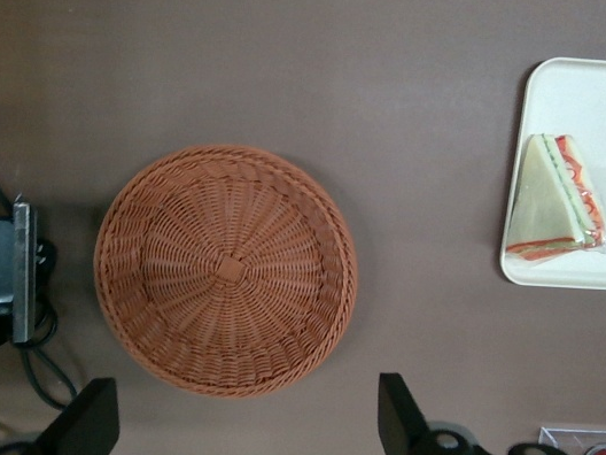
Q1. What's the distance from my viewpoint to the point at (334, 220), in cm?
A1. 47.8 centimetres

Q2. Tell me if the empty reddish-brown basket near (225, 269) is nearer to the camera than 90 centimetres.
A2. Yes

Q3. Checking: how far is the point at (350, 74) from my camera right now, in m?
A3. 0.502 metres

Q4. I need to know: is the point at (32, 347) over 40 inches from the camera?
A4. No

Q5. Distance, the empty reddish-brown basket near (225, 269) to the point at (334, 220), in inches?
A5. 5.8 inches

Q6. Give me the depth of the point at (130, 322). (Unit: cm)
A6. 51.9 centimetres

